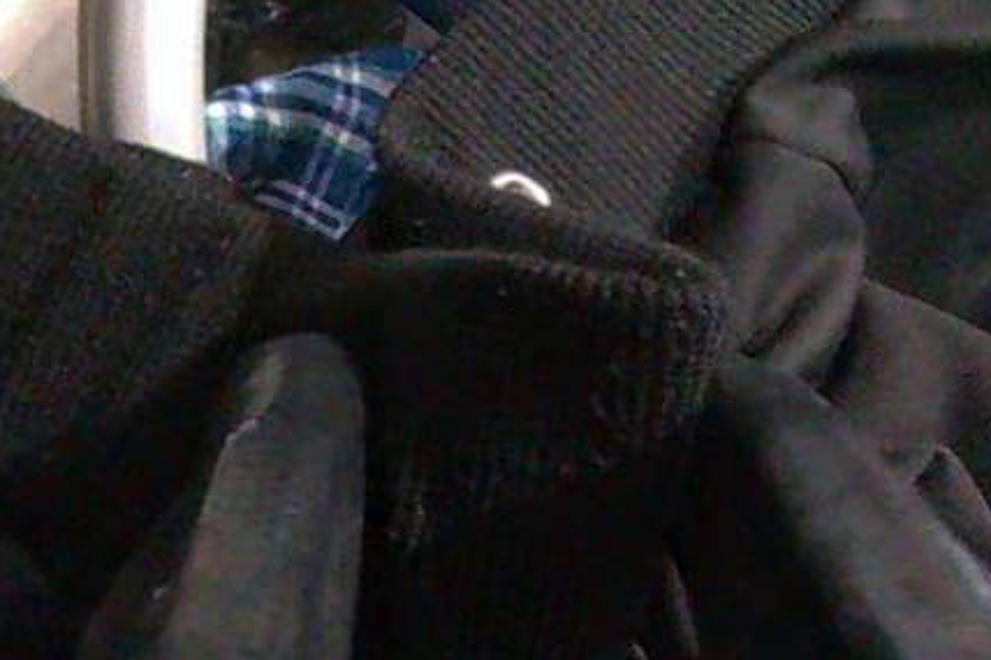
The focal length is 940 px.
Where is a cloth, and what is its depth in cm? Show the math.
Pixel: (288, 133)
Endpoints: (216, 93), (370, 143)
Span in pixels = sqrt((370 - 216)**2 + (143 - 93)**2) = 162 px
Physical span ~ 2.1 cm
Distance = focal length * physical span / span in pixels = 940 * 2.1 / 162 = 12.2 cm
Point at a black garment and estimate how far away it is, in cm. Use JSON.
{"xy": [890, 114], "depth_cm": 15.0}
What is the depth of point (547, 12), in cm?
12.7
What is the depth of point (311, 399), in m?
0.081
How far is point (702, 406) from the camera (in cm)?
8.3
